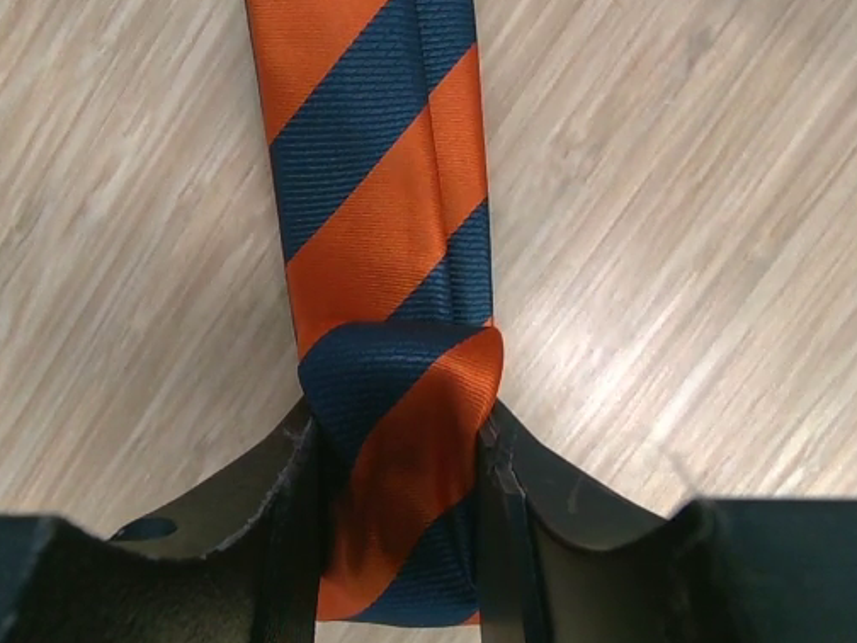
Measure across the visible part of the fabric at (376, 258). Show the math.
Real span ≈ 4.3 cm
Edge pixels: (286, 267), (489, 249)
Span in pixels = sqrt((489 - 286)^2 + (267 - 249)^2) = 204 px
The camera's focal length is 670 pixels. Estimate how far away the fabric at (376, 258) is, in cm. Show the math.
Depth = focal length * real span / span in pixels = 670 * 4.3 / 204 = 14.1 cm
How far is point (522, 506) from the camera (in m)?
0.080
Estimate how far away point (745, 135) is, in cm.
14.4
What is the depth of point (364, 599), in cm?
12.8
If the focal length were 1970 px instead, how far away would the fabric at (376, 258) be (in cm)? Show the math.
Depth = focal length * real span / span in pixels = 1970 * 4.3 / 204 = 41.5 cm
